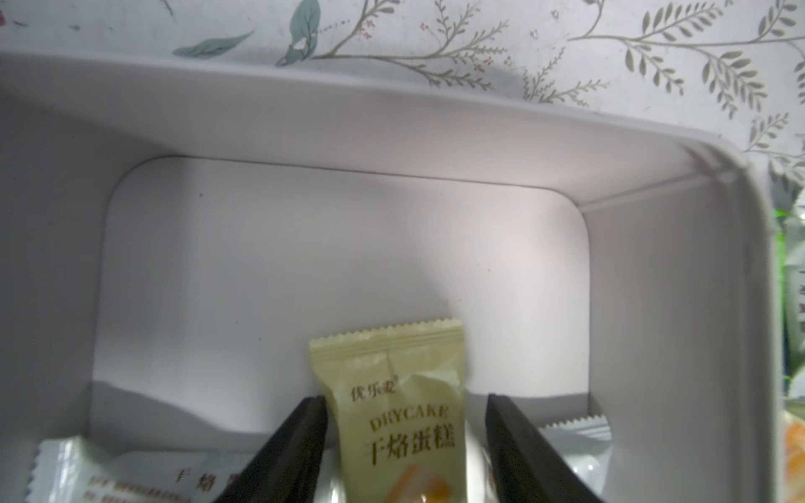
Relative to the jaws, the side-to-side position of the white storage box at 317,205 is 1.2 inches left.
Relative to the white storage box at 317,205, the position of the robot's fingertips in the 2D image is lower.
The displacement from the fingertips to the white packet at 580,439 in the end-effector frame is 2.7 inches right, 0.8 inches down and 0.1 inches forward.
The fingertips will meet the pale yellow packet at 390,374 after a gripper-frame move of 0.2 inches left, 0.4 inches up and 0.2 inches forward.
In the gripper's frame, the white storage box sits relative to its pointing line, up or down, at 2.2 inches up.
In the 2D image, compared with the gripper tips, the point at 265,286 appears higher.
